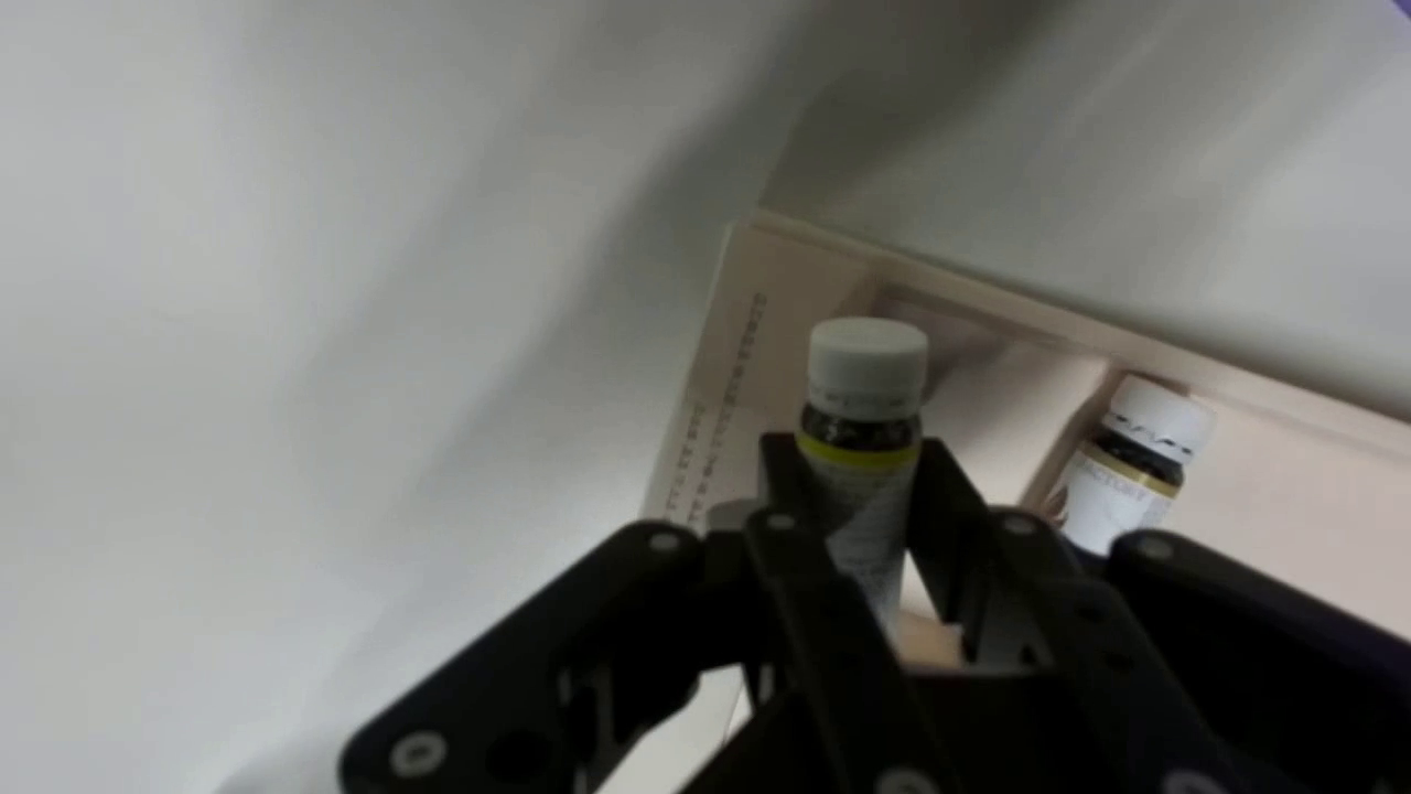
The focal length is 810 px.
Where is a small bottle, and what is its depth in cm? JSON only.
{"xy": [860, 422], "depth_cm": 15.0}
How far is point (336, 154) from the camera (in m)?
0.204
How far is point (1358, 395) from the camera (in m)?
0.207
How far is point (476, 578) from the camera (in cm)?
22.7
